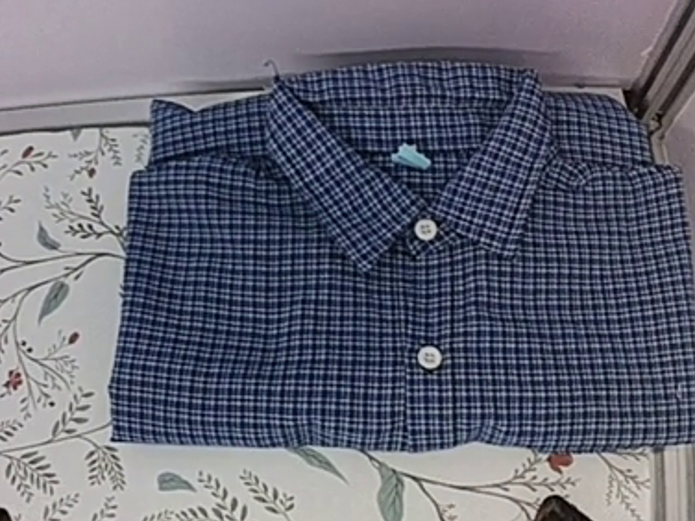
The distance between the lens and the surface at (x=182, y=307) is 35.2 centimeters.
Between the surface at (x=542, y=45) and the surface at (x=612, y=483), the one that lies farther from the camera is the surface at (x=542, y=45).
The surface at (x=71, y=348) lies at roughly 36.8 centimeters from the camera.
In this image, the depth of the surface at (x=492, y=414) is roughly 31.5 centimeters.
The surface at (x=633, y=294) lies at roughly 33.9 centimeters from the camera.
